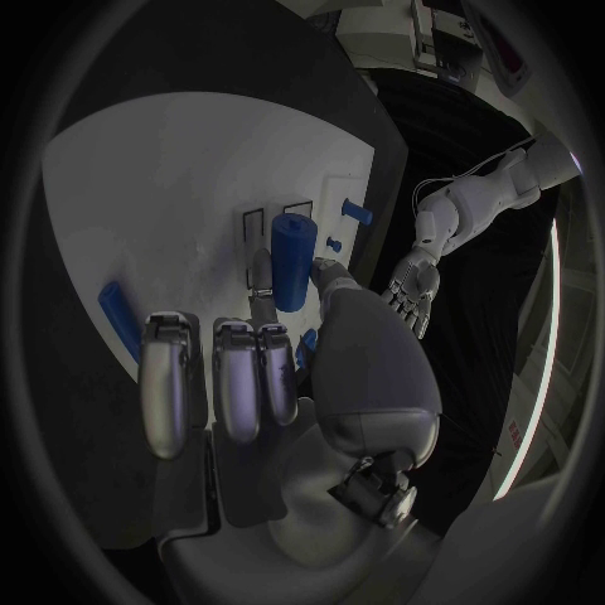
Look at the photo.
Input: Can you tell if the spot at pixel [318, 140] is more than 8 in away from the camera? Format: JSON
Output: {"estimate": false}
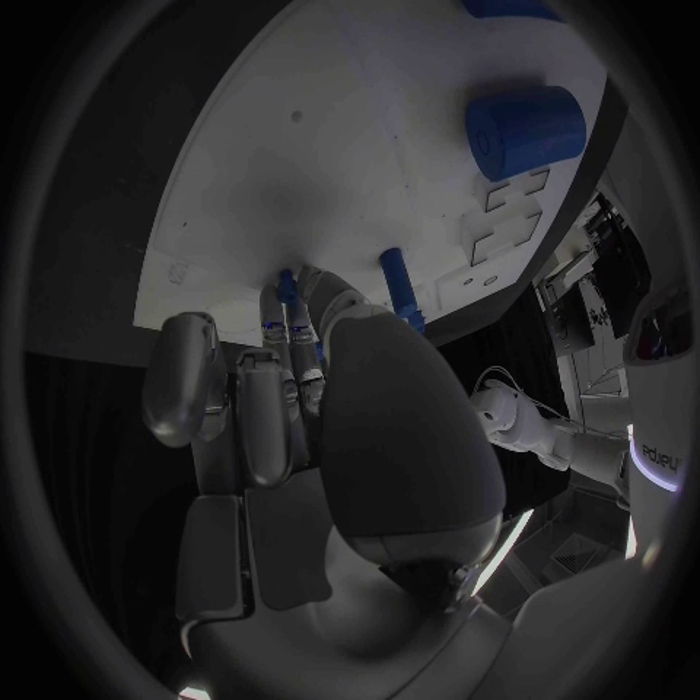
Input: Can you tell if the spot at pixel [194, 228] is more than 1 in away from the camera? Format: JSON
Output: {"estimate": true}
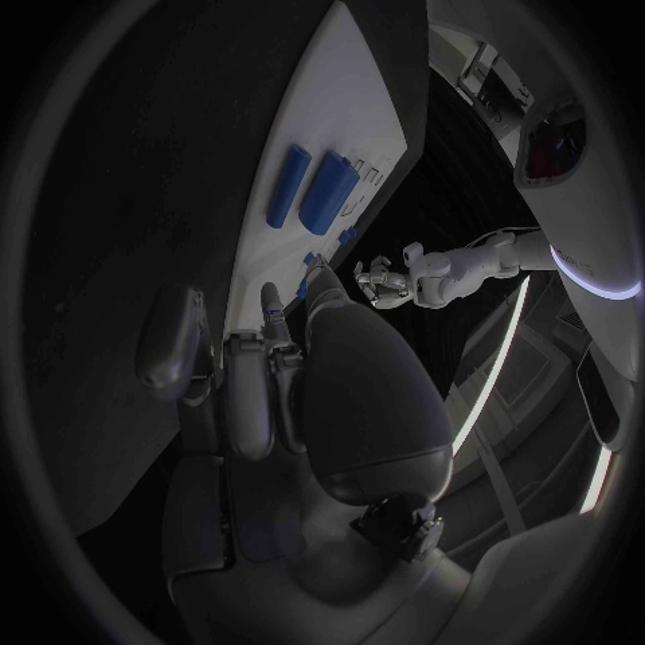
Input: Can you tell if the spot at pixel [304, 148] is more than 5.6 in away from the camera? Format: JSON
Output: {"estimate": false}
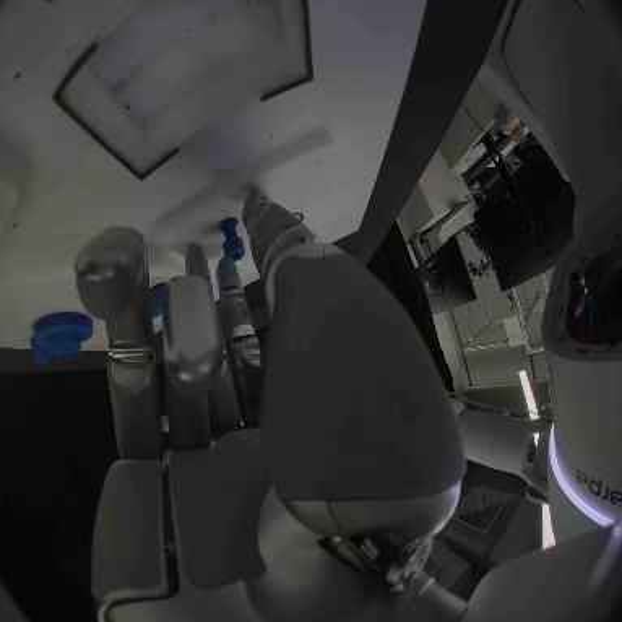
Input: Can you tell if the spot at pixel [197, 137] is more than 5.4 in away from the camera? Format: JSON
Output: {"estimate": false}
